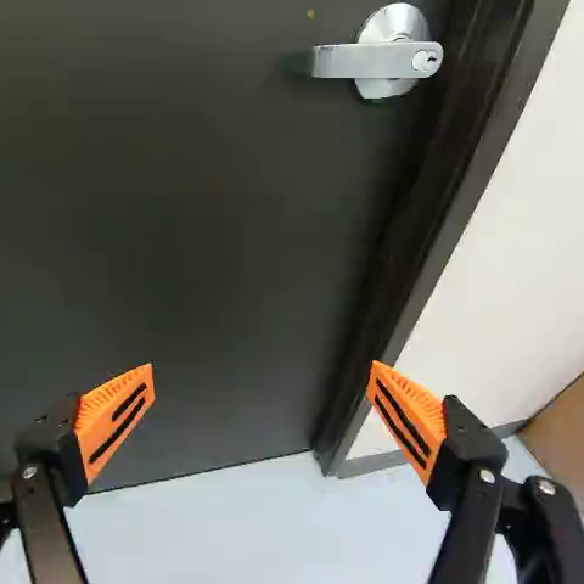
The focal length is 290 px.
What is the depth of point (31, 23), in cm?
24.7
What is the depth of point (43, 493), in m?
0.097
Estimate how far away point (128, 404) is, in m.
0.160
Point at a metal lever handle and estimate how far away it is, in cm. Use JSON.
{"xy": [402, 60], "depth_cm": 25.7}
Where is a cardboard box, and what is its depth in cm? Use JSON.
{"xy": [579, 437], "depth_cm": 83.8}
